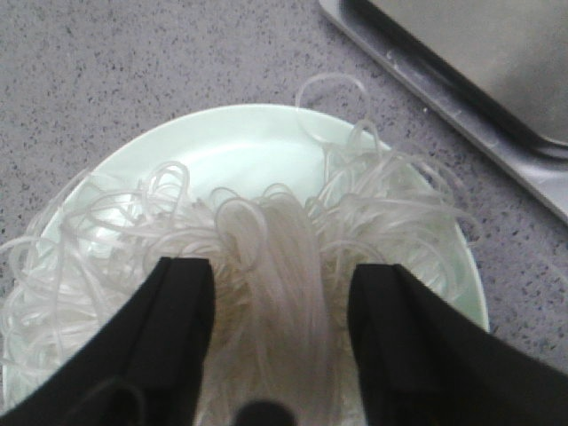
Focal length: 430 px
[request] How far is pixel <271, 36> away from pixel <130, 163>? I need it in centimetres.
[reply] 10.1 cm
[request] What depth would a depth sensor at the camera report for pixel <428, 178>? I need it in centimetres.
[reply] 18.7 cm
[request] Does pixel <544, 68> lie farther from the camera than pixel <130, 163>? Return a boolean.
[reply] false
